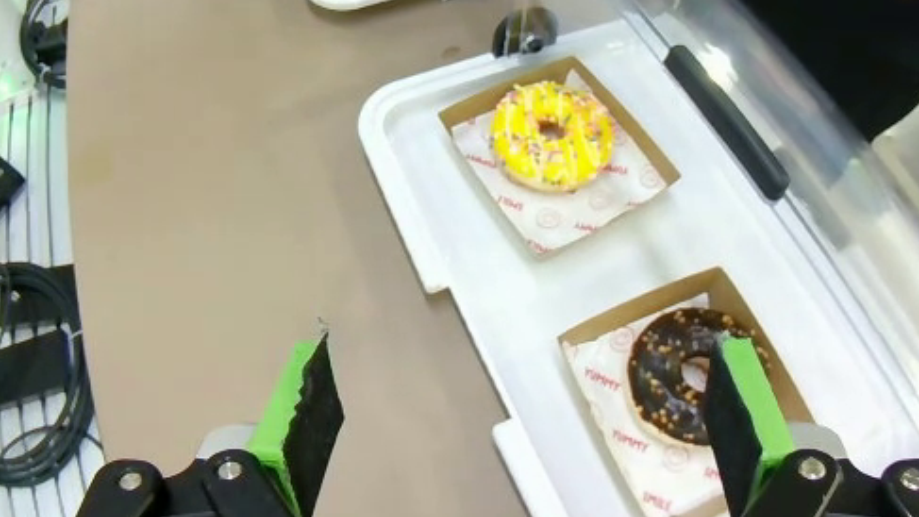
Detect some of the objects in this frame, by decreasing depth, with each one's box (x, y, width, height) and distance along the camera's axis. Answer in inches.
1. cardboard box: [440, 57, 239, 198], 20.1 in
2. yellow donut: [491, 81, 122, 111], 20.0 in
3. chocolate donut: [627, 308, 128, 137], 15.7 in

